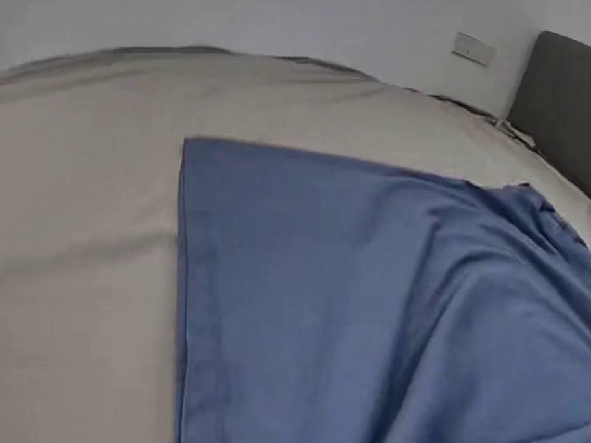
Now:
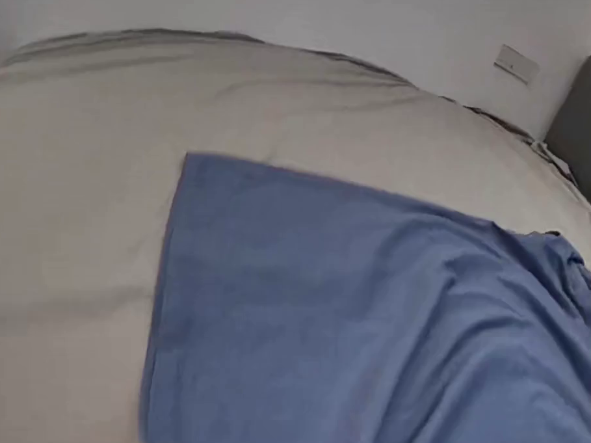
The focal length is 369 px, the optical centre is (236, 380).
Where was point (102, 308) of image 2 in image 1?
[130, 255]
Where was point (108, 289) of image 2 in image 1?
[134, 242]
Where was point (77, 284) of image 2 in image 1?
[104, 240]
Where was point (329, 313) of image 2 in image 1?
[334, 250]
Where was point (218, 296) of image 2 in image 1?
[235, 241]
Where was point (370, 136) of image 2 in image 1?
[346, 121]
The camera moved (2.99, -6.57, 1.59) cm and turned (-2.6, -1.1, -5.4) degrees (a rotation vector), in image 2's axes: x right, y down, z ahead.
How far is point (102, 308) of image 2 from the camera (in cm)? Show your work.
In image 1: (130, 255)
Lens distortion: too large to triangulate
Estimated depth ~ 25.7 cm
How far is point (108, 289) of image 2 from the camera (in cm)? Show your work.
In image 1: (134, 242)
Lens distortion: too large to triangulate
Estimated depth ~ 26.5 cm
